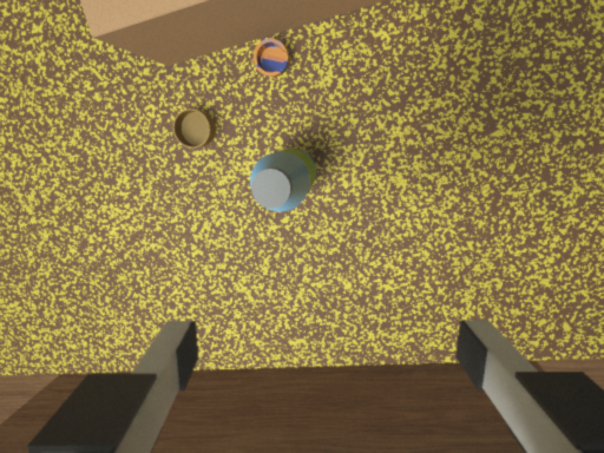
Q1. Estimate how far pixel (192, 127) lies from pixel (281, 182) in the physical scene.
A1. approx. 17.2 cm

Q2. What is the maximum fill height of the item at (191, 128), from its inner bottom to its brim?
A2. approx. 1.7 cm

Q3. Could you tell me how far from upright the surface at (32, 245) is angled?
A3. approx. 90 degrees

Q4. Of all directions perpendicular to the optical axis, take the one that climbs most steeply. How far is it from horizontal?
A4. approx. 15 degrees

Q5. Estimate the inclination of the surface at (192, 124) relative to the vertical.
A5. approx. 90 degrees

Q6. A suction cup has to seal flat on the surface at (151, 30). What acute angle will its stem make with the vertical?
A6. approx. 90 degrees

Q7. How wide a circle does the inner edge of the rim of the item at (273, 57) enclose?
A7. approx. 2.7 cm

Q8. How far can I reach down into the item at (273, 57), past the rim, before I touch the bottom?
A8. approx. 1.5 cm

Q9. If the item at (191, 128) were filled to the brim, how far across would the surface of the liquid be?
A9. approx. 3.6 cm

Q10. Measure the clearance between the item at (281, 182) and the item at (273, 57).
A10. approx. 7.1 cm

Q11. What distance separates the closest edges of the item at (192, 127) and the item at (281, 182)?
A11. approx. 6.6 cm

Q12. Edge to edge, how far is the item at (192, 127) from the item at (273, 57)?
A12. approx. 7.0 cm

